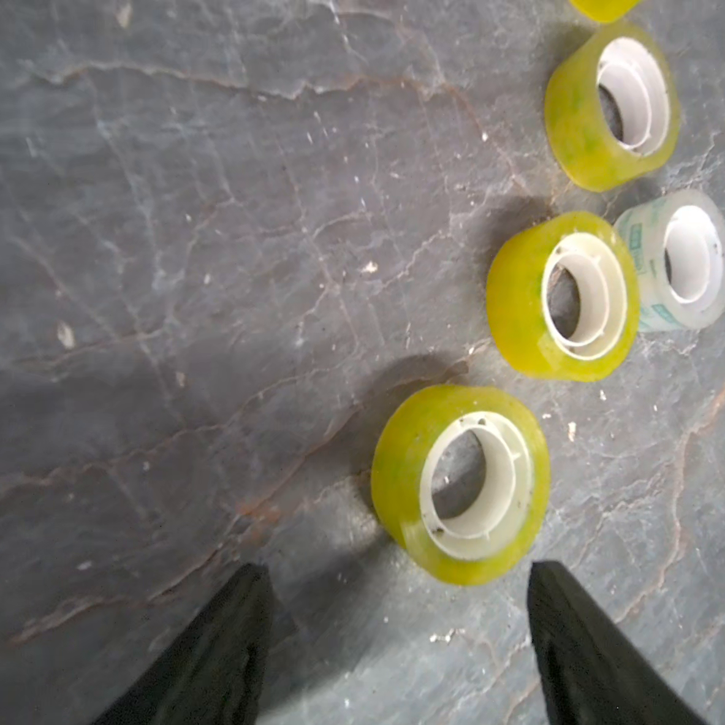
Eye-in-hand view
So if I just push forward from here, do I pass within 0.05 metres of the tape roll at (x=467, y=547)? Yes
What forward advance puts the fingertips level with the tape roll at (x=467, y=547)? Approximately 13 millimetres
